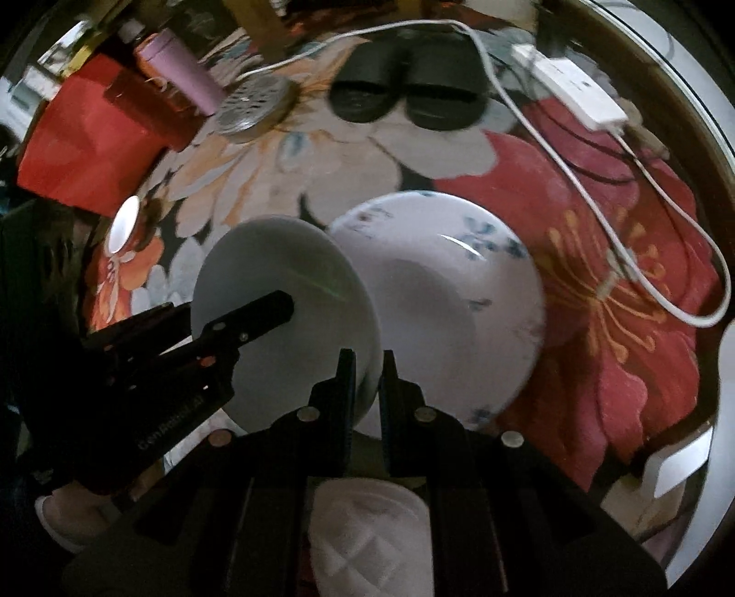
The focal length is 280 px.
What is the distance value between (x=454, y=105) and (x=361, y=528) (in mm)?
418

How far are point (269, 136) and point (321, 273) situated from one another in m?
0.31

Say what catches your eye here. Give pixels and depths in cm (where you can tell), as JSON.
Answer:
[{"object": "red bag", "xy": [82, 142]}, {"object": "big white dish", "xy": [459, 298], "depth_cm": 20.8}, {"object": "small bowl", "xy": [123, 223]}]

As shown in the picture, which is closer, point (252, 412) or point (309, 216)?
point (252, 412)

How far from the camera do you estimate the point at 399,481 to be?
205mm

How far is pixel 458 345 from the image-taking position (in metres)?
0.20

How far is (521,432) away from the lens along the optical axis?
196 mm

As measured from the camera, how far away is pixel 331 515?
17.4 cm

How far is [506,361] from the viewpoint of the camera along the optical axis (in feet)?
0.58

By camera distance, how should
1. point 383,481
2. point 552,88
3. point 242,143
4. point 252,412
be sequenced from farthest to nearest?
point 242,143
point 552,88
point 383,481
point 252,412

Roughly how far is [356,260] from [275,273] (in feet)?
0.31

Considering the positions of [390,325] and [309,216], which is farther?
[309,216]

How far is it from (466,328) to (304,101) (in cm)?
37.9

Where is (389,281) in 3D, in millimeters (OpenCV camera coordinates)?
(22, -9, 228)

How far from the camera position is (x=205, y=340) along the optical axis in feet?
0.36

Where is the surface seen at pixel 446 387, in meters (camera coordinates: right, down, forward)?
(0.063, 0.071, 0.196)

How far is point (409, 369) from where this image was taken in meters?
0.21

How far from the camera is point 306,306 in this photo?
0.16 meters
